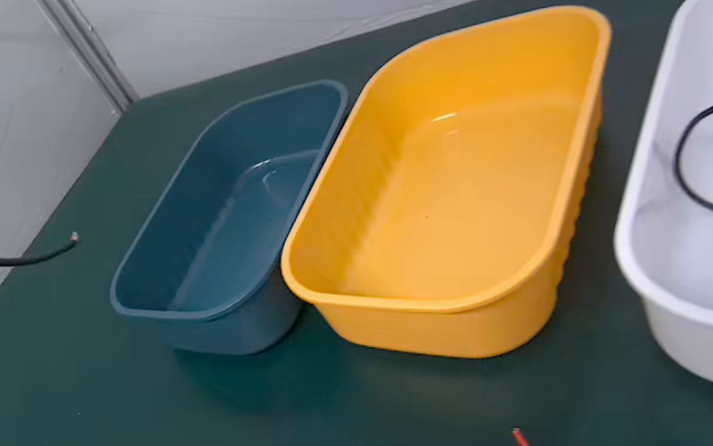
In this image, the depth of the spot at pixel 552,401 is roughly 13in.
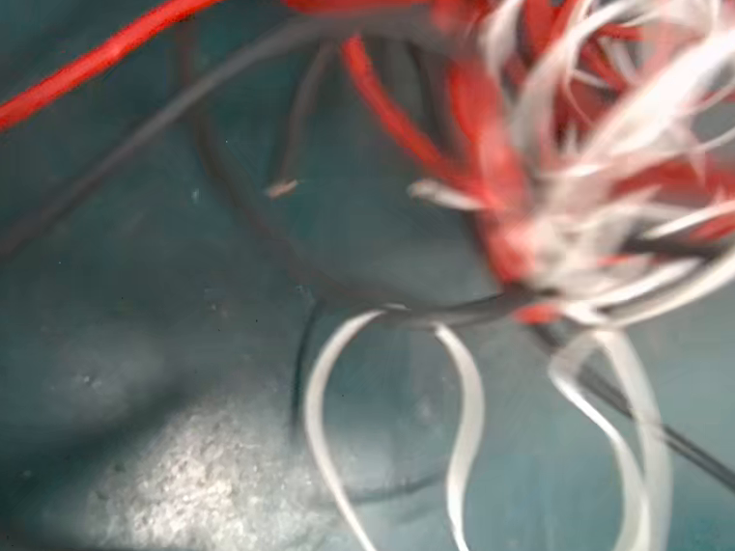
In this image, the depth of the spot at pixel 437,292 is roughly 7in.
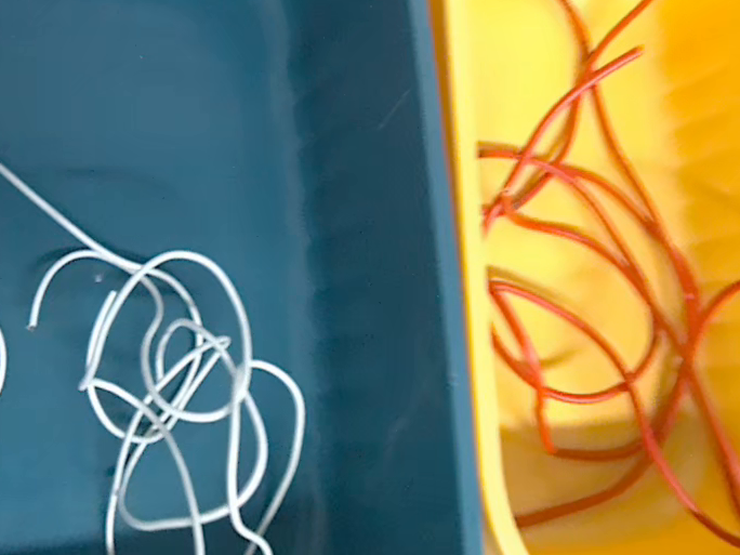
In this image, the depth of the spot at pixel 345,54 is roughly 9in.
